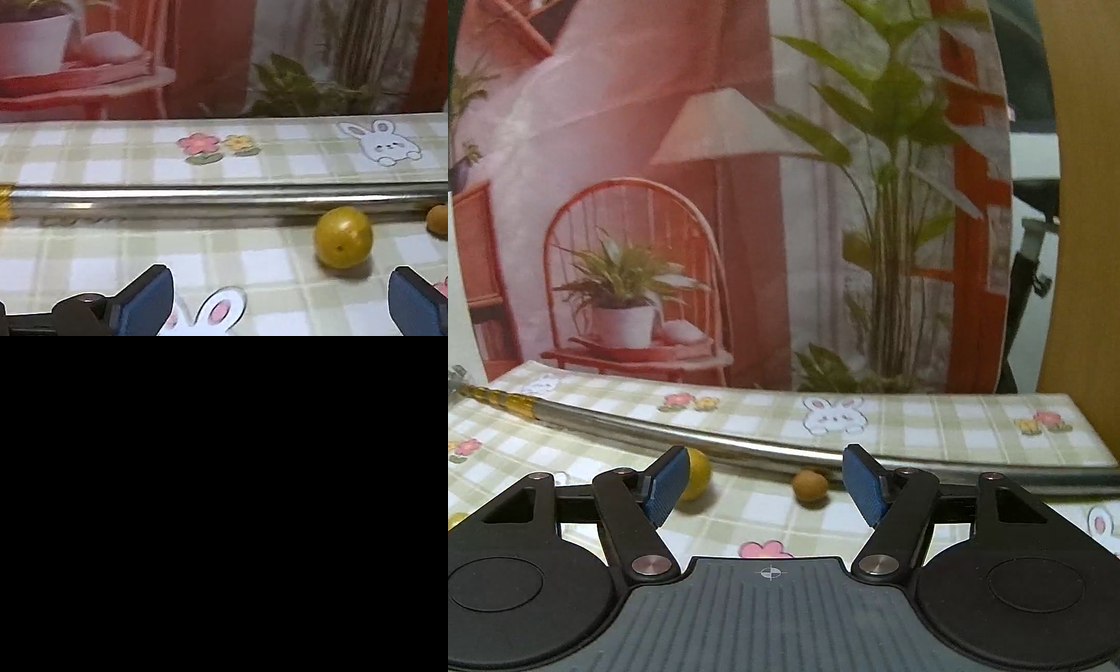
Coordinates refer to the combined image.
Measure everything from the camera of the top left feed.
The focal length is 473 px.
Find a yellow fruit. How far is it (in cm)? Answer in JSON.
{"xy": [344, 239], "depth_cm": 32.4}
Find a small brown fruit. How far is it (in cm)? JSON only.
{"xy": [442, 220], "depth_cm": 37.5}
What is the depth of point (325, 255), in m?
0.33
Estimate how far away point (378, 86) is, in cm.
74.0
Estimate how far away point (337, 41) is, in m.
0.67
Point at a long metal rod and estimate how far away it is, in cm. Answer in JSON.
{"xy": [224, 195], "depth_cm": 35.8}
